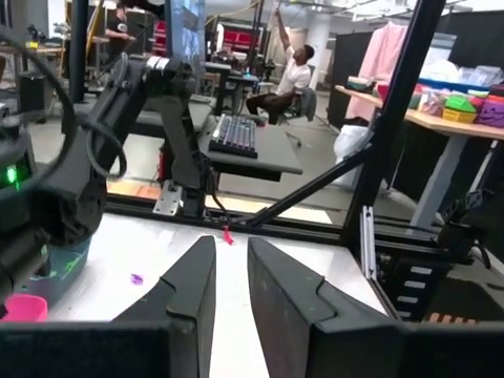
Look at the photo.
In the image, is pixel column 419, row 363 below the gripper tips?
yes
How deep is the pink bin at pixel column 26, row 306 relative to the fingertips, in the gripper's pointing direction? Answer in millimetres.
241
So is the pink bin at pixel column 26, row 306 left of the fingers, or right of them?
left
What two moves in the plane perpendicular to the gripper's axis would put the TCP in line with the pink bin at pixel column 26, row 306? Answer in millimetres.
left 223, down 214
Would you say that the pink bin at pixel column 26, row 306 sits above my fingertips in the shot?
no
